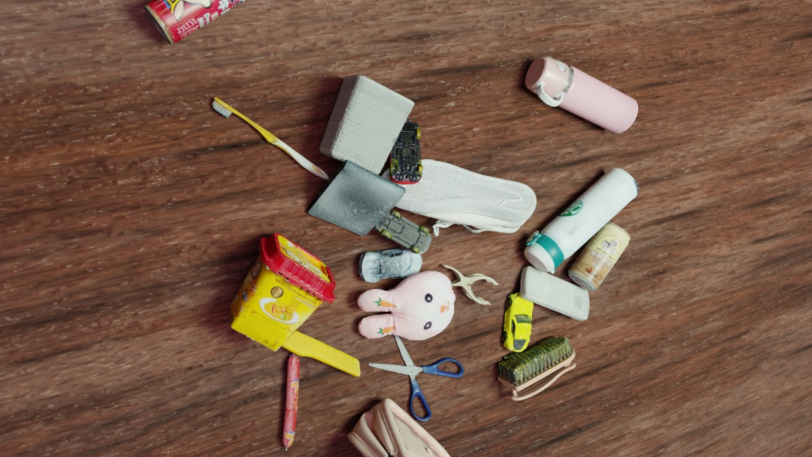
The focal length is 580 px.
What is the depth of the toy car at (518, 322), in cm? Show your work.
Opposite edges: (519, 292), (513, 351)
Physical span across the line of sight ≈ 10.2 cm
Span in the image = √((519 - 513)² + (351 - 292)²) = 59 px
Depth = focal length · physical span / span in the image = 580 · 10.2 / 59 = 100.3 cm
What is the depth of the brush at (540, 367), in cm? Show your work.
Opposite edges: (500, 382), (574, 350)
Physical span across the line of sight ≈ 14.2 cm
Span in the image = √((574 - 500)² + (382 - 350)²) = 81 px
Depth = focal length · physical span / span in the image = 580 · 14.2 / 81 = 101.7 cm
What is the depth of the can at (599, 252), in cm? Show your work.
Opposite edges: (620, 226), (578, 285)
Physical span across the line of sight ≈ 12.8 cm
Span in the image = √((620 - 578)² + (285 - 226)²) = 72 px
Depth = focal length · physical span / span in the image = 580 · 12.8 / 72 = 103.1 cm
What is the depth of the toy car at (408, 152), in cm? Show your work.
Opposite edges: (407, 120), (407, 184)
Physical span across the line of sight ≈ 9.6 cm
Span in the image = 184 - 120 = 64 px
Depth = focal length · physical span / span in the image = 580 · 9.6 / 64 = 87.0 cm
